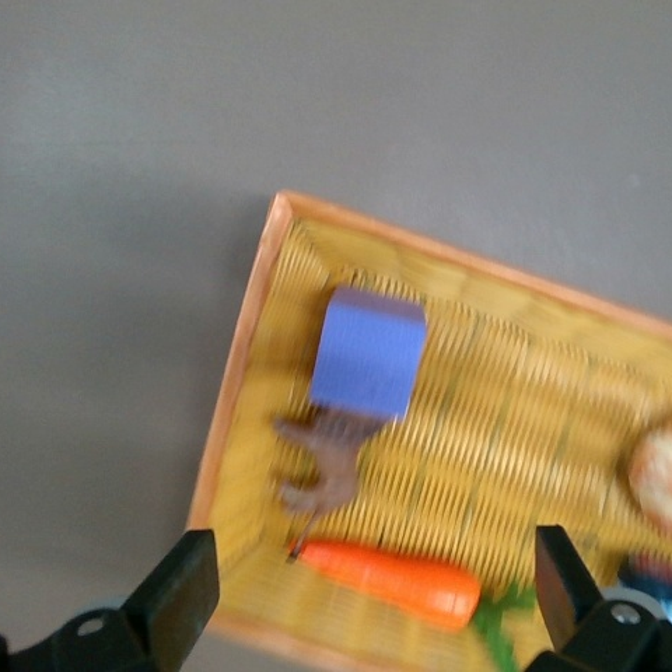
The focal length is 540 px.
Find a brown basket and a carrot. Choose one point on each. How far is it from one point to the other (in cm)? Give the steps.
Brown basket: at (545, 377), depth ≈ 38.9 cm
Carrot: at (430, 588), depth ≈ 38.4 cm
Offset in the image plane ≈ 17.1 cm
Depth offset = 38.9 − 38.4 = 0.5 cm
Straight-line distance = √(offset in the image plane² + depth offset²) = √(17.1² + 0.5²) = 17.1 cm
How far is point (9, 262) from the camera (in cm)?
37.6
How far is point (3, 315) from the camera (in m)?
0.38
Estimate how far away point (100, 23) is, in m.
0.35
